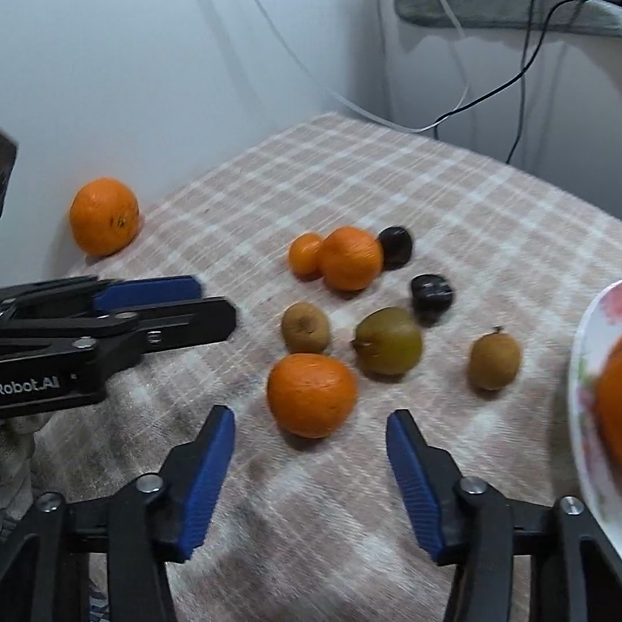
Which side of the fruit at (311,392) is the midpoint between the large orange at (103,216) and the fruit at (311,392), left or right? left
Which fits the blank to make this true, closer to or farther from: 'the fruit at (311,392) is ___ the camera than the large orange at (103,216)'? closer to
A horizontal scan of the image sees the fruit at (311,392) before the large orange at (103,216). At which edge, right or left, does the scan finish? left
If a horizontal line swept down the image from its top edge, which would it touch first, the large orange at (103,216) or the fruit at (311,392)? the large orange
